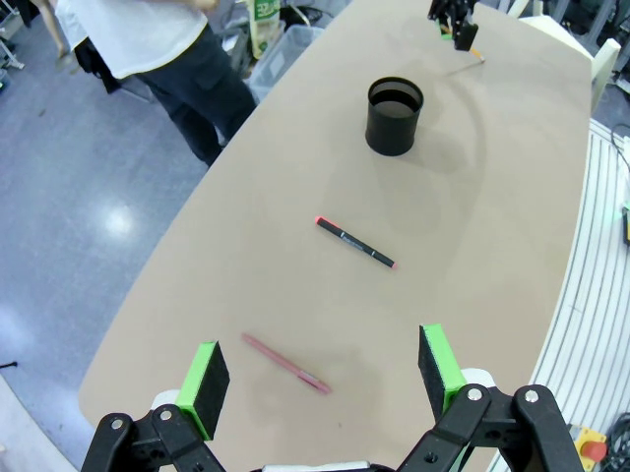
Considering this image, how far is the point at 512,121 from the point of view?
56.9 centimetres

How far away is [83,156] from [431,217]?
2199 mm

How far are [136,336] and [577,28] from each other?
111.86 inches

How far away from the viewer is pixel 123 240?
1649 millimetres

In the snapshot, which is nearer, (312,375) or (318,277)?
(312,375)

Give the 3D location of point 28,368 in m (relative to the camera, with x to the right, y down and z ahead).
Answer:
(-1.643, 0.720, 1.457)

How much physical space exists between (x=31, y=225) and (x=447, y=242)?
237.0cm

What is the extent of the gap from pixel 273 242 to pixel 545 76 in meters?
0.674

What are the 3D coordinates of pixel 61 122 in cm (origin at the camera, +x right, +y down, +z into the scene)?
(-186.1, -87.2, 202.9)

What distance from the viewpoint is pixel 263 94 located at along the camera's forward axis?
1.712 meters

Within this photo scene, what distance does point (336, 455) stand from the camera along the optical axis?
1.380 ft

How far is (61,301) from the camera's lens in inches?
61.83

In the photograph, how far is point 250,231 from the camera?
21.28 inches

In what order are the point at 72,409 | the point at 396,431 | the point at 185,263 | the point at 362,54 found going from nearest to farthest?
the point at 396,431
the point at 185,263
the point at 362,54
the point at 72,409

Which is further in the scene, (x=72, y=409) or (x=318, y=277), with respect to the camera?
(x=72, y=409)

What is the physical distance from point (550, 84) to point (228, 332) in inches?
31.16

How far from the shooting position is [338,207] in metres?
0.541

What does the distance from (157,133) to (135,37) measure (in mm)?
1260

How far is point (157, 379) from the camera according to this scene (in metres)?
0.475

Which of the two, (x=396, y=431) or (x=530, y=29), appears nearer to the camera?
(x=396, y=431)

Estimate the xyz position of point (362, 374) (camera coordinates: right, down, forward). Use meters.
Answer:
(0.062, 0.178, 0.457)

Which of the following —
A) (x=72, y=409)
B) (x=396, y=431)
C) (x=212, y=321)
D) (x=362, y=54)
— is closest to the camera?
(x=396, y=431)

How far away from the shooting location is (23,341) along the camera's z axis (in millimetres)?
1512
